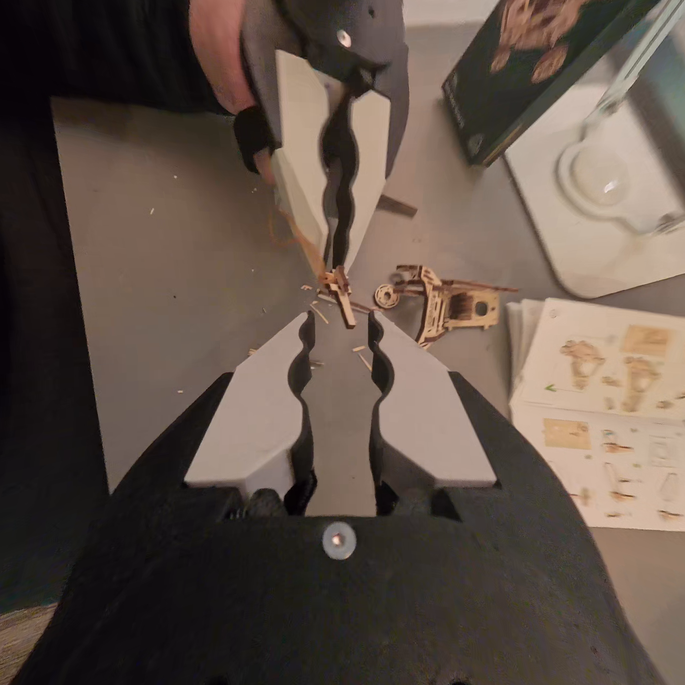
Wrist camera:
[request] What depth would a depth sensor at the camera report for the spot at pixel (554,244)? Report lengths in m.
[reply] Roughly 0.270 meters
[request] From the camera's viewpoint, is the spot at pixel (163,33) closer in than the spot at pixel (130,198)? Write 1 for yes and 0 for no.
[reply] 1
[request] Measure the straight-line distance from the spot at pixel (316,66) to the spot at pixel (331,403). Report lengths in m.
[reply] Roughly 0.203 meters
